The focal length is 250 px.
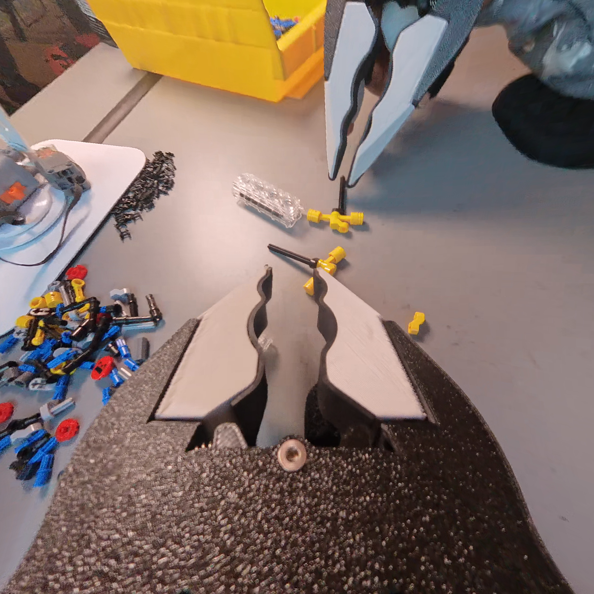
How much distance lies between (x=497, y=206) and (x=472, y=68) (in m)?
0.21

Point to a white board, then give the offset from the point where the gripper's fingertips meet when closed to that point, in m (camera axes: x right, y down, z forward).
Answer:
[96, 167], offset (-0.216, -0.125, 0.116)

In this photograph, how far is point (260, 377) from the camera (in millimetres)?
73

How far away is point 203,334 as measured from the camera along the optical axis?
0.290ft

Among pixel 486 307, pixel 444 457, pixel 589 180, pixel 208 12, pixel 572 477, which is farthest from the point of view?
pixel 208 12

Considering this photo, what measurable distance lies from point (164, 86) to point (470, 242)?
0.42 metres

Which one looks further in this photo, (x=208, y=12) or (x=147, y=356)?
(x=208, y=12)

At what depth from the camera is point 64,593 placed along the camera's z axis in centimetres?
3.6

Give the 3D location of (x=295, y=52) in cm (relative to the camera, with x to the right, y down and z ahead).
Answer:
(-0.1, -25.1, 25.5)

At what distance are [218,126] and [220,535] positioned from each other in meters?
0.35

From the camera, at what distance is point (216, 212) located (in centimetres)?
23.1

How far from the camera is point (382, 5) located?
0.17 m

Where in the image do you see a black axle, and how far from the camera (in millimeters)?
(297, 257), 190 millimeters

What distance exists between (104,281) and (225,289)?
0.348 ft

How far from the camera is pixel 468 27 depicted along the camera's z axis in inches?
5.75

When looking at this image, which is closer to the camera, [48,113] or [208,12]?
[208,12]

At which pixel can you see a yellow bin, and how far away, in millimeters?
(208, 48), 274 millimeters

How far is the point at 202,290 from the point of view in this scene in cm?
19.6

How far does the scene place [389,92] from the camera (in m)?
0.17

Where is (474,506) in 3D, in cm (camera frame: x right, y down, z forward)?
(3.4, 4.0, 4.8)
